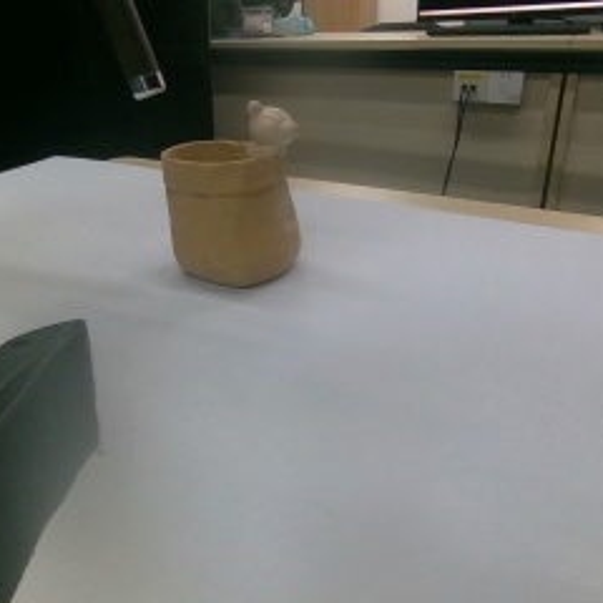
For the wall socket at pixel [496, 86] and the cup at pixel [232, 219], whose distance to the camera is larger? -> The wall socket is further.
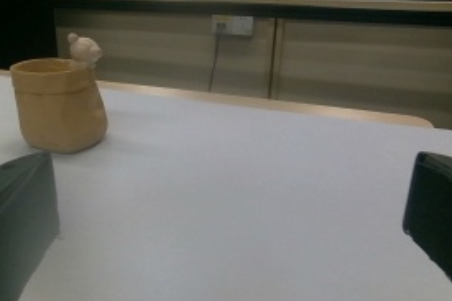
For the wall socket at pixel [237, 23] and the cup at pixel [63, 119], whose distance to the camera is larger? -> The wall socket is further.
